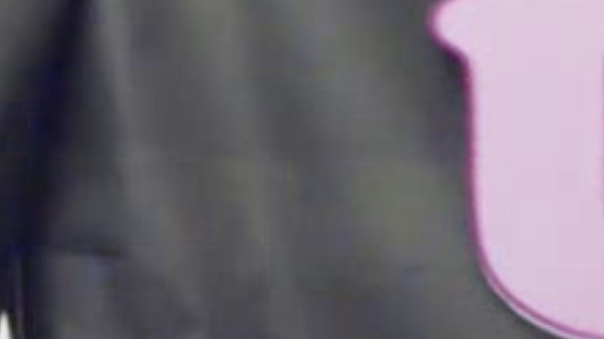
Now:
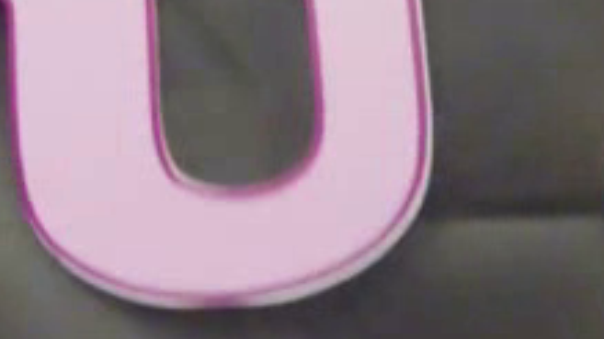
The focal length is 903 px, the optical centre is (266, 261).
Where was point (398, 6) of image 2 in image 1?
out of view
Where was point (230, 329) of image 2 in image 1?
out of view
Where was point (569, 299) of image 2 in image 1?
out of view
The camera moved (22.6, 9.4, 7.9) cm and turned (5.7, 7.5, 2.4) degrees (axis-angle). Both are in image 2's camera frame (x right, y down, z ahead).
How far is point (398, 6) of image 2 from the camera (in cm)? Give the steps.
Same point in image 1: out of view, so can't triangulate
Depth ≈ 50.7 cm
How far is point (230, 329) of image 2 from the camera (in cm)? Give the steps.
Same point in image 1: out of view, so can't triangulate
Depth ≈ 52.9 cm
